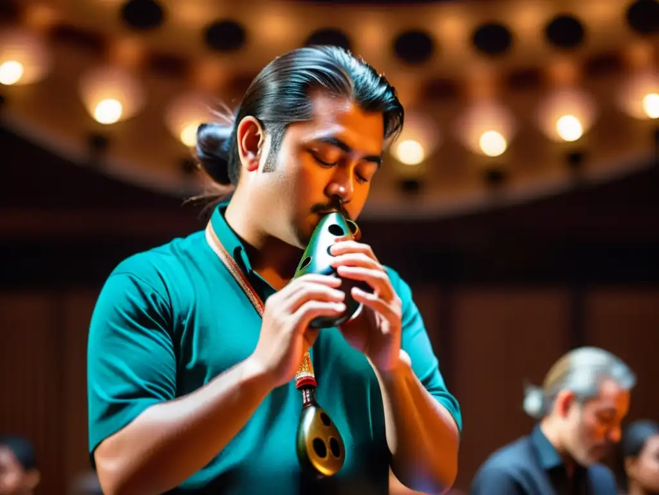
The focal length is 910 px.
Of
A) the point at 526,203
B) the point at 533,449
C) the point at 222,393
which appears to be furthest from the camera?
the point at 526,203

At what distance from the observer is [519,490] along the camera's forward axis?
10.3ft

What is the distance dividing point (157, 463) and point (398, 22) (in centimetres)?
324

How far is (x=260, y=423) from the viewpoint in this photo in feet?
4.20

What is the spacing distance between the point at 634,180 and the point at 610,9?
117 cm

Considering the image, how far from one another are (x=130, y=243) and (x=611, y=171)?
254 centimetres

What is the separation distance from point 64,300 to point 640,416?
325 cm

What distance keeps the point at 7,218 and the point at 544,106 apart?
8.95ft

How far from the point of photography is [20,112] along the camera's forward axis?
420cm

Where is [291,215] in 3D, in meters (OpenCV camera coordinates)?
(-0.05, -0.05, 1.29)

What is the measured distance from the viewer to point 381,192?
4750 mm

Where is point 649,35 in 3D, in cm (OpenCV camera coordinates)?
(143, -95, 407)

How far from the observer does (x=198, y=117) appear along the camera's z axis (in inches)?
170

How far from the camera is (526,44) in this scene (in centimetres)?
419

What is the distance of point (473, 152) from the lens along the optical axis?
4.66 meters

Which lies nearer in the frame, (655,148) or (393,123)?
(393,123)

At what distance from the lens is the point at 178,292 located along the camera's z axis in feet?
4.32

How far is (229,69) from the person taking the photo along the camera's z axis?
425 centimetres

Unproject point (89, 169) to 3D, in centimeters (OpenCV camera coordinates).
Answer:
(-121, -40, 460)

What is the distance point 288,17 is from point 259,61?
14.0 inches

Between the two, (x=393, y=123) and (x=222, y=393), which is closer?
(x=222, y=393)

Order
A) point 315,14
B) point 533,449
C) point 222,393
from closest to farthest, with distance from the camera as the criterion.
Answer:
point 222,393 < point 533,449 < point 315,14

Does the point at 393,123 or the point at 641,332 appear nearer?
the point at 393,123
